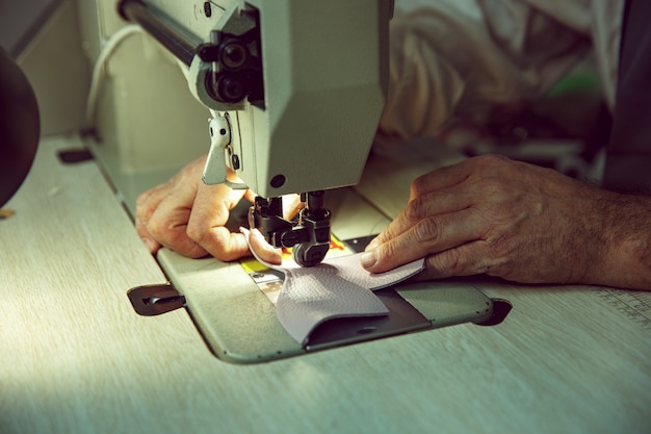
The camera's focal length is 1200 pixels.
the spot at pixel 261,260 depth (from camera) (millimeters):
1069
distance from the metal lever seen at 217,151 to the white fabric seen at 332,291 (millimeters):
152
the metal lever seen at 217,151 depth (from camera) (millimeters):
992
the white fabric distance to camera (millimeters):
1013
